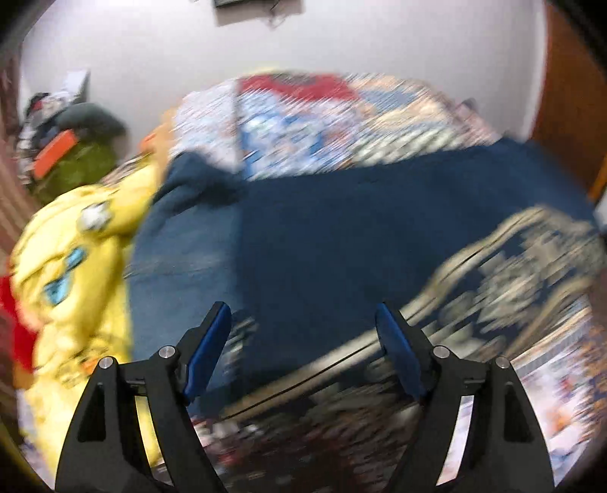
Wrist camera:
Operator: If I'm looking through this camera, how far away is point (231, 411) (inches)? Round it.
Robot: Estimated at 4 inches.
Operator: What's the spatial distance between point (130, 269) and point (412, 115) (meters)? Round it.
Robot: I get 0.43 meters.
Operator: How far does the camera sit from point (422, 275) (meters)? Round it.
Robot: Approximately 0.13 meters.
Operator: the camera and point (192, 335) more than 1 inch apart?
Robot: yes
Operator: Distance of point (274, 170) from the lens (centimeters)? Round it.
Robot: Depth: 30 centimeters.
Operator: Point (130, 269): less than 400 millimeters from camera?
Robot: yes
